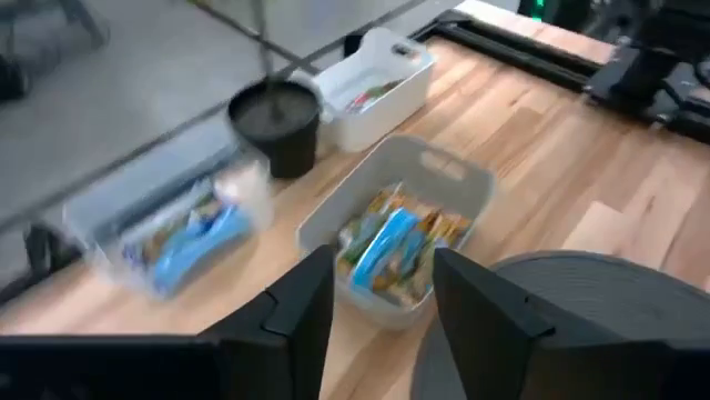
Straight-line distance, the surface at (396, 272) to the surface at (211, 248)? It comes to 22 cm.
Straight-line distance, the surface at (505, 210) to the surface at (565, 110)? It comes to 27 cm.
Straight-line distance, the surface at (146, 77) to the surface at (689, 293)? It comes to 246 cm.
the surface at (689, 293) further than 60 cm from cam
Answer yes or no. No
